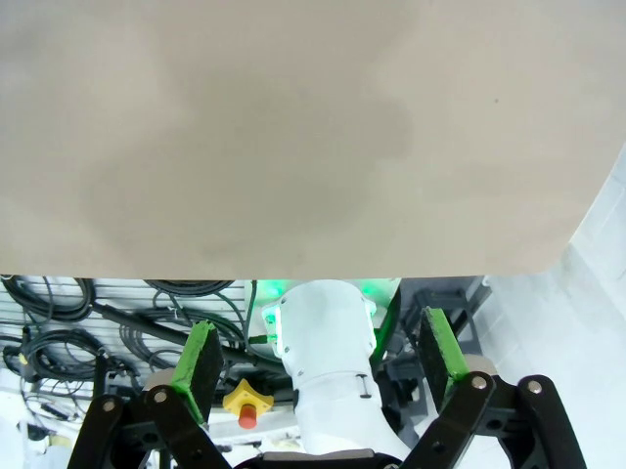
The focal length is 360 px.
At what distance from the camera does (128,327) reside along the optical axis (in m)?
0.567

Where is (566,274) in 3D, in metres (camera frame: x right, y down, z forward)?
(1.049, 0.124, 1.148)

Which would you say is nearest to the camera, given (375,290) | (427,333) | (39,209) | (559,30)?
(427,333)

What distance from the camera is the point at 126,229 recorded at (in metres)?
0.261

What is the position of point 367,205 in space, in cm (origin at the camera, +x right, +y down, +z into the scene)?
(4.5, -2.7, 25.0)

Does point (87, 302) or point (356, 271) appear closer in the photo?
point (356, 271)

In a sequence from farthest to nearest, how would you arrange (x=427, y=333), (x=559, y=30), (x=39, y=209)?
(x=39, y=209) > (x=559, y=30) > (x=427, y=333)

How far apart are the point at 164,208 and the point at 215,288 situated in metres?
0.256

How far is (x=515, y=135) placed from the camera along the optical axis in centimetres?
21.1

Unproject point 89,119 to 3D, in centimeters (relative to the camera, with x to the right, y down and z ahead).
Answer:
(-14.6, -8.4, 20.2)

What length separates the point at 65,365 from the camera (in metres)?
0.639

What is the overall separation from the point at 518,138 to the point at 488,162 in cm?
3.0

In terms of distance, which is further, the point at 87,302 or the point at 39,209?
the point at 87,302

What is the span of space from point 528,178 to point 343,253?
6.24 inches

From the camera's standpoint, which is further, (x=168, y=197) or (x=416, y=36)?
(x=168, y=197)

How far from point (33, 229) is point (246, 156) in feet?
0.711

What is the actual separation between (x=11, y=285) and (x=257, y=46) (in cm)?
63.4

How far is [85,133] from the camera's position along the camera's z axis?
0.683 feet

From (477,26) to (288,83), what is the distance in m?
0.122

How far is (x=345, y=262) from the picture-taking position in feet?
0.931

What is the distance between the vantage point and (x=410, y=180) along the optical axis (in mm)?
236

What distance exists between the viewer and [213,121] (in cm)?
20.9

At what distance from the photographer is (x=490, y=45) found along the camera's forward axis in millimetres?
174
